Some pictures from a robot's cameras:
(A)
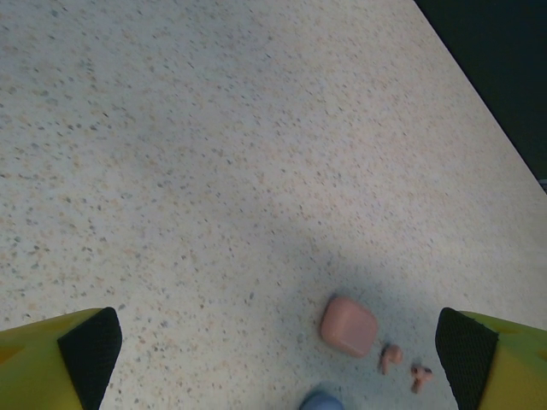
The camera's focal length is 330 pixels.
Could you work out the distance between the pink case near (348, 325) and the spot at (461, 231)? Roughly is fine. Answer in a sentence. The straight-line distance between the pink case near (348, 325) and the spot at (461, 231) is 255 mm.
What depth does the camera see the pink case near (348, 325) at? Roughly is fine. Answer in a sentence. From the lens, the pink case near (348, 325) is about 291 mm away.
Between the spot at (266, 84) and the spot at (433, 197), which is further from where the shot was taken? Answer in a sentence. Between the spot at (266, 84) and the spot at (433, 197), the one that lies farther from the camera is the spot at (433, 197).
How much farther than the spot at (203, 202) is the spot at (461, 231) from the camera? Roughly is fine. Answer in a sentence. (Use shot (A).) The range offset of the spot at (461, 231) beyond the spot at (203, 202) is 204 mm.
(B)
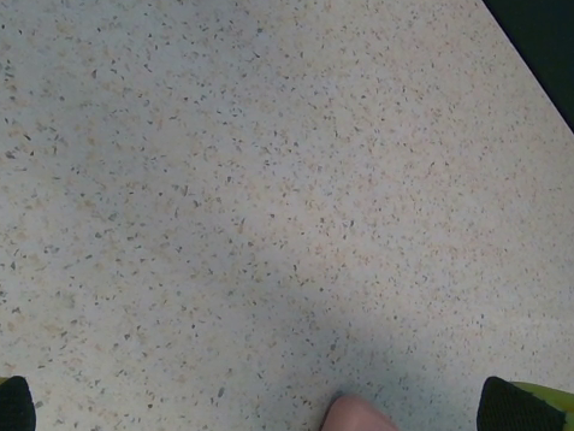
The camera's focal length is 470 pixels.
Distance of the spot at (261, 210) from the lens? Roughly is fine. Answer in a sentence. Along the camera's viewing axis, the spot at (261, 210) is 282 mm out.
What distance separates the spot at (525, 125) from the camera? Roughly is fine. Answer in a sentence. The spot at (525, 125) sits 478 mm from the camera.
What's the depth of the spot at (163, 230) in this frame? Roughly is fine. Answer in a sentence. Along the camera's viewing axis, the spot at (163, 230) is 243 mm out.
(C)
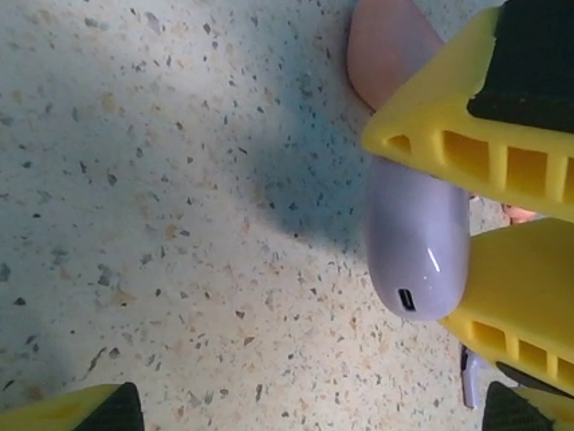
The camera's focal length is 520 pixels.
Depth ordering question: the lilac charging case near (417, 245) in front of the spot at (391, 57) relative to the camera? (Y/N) Y
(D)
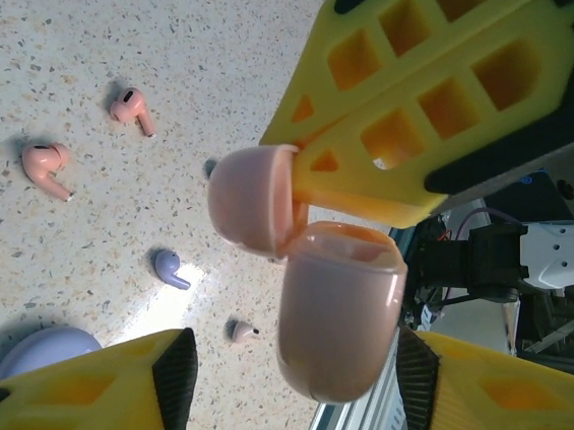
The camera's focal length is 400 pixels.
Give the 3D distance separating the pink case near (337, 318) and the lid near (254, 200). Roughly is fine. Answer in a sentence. The distance of the pink case near (337, 318) from the lid near (254, 200) is about 23 mm.
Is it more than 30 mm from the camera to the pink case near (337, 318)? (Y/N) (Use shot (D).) Y
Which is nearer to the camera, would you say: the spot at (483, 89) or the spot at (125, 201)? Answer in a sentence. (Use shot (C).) Of the spot at (483, 89) and the spot at (125, 201), the camera is closer to the spot at (483, 89).
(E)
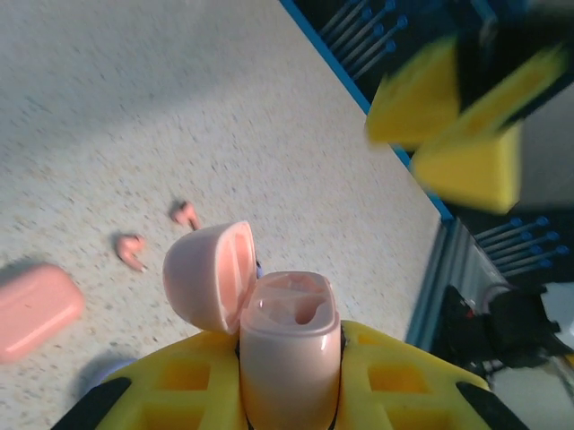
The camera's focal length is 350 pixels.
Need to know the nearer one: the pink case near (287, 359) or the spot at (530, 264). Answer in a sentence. Out of the pink case near (287, 359) and the spot at (530, 264), closest to the camera is the pink case near (287, 359).
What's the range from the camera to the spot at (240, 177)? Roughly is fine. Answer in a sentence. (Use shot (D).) The scene depth at the spot at (240, 177) is 66 mm.
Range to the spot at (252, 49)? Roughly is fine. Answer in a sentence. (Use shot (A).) The spot at (252, 49) has a depth from the camera of 274 mm.
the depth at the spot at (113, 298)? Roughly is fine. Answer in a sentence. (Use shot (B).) Judging by eye, the spot at (113, 298) is 224 mm from the camera.
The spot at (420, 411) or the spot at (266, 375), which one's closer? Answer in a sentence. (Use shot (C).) Depth-wise, of the spot at (266, 375) and the spot at (420, 411), the nearer is the spot at (266, 375).
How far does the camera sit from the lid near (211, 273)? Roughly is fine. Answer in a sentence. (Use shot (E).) The camera sees the lid near (211, 273) at a depth of 66 mm.
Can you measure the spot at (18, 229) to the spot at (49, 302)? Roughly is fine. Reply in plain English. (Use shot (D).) Straight-line distance, the spot at (18, 229) to the spot at (49, 302): 41 mm.
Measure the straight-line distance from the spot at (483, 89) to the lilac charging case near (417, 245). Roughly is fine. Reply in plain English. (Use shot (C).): Straight-line distance, the spot at (483, 89) to the lilac charging case near (417, 245): 37 mm.
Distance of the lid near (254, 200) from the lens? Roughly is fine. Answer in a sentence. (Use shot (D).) The photo places the lid near (254, 200) at a depth of 64 mm.
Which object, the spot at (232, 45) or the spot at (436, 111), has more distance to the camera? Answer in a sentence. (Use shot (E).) From the camera's viewpoint, the farther of the spot at (232, 45) and the spot at (436, 111) is the spot at (232, 45).
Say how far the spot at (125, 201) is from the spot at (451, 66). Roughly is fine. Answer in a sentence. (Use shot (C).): The direct distance between the spot at (125, 201) and the spot at (451, 66) works out to 74 mm.
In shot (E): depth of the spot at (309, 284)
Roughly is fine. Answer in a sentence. The photo places the spot at (309, 284) at a depth of 86 mm.
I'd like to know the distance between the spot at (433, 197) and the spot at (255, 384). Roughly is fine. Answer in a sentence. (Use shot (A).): The distance from the spot at (433, 197) to the spot at (255, 384) is 303 mm.
